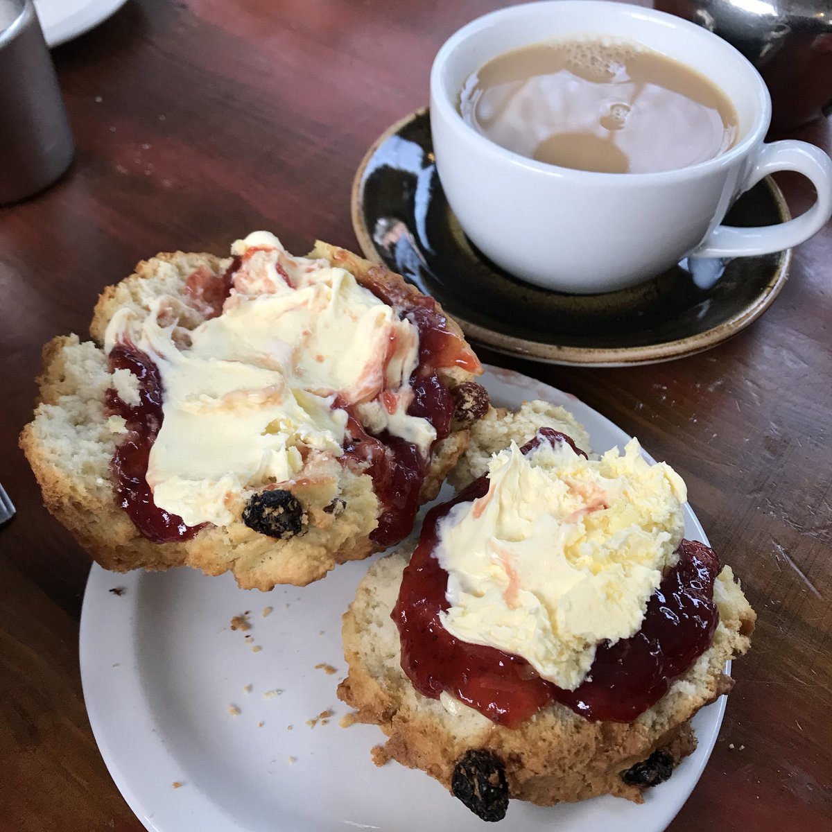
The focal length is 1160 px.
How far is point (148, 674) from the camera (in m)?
0.250
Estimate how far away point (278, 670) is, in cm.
25.6
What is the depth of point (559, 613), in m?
0.230
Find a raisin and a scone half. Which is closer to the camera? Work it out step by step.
Raisin: at (481, 783), depth ~ 22.6 cm
Scone half: at (267, 378), depth ~ 25.0 cm
Compare the depths: 22.6 < 25.0
Answer: raisin
